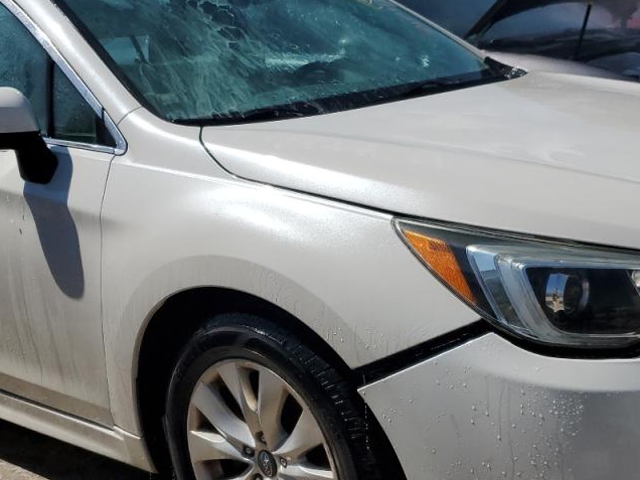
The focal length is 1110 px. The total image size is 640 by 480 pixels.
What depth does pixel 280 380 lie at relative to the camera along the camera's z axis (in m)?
2.48

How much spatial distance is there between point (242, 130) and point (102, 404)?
0.83 meters

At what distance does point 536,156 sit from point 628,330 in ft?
1.76

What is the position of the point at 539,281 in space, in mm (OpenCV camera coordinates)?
(422, 79, 2127)

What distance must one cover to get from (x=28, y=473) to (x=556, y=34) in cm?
365

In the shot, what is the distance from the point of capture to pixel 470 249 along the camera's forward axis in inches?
86.1

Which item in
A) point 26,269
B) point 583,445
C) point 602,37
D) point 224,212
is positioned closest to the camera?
point 583,445

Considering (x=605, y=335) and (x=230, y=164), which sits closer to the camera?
(x=605, y=335)

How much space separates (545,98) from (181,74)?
40.7 inches

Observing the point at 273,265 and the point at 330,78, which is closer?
the point at 273,265

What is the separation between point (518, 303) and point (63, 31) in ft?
5.17

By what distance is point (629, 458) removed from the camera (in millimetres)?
2043

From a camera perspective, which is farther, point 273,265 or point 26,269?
point 26,269

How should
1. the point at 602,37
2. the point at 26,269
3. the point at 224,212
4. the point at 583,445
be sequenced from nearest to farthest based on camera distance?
the point at 583,445, the point at 224,212, the point at 26,269, the point at 602,37

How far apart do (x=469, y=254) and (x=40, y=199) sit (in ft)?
4.26

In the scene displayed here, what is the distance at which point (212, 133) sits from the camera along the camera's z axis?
274cm

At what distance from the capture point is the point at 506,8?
5.65 meters

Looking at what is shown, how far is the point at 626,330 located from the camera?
2.09 metres

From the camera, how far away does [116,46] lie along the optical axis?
304cm

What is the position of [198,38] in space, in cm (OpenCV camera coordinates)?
(-34, -57, 317)

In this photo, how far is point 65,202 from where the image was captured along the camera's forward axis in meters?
2.89

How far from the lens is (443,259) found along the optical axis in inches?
86.7

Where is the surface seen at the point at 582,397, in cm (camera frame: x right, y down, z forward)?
(48, 29, 204)
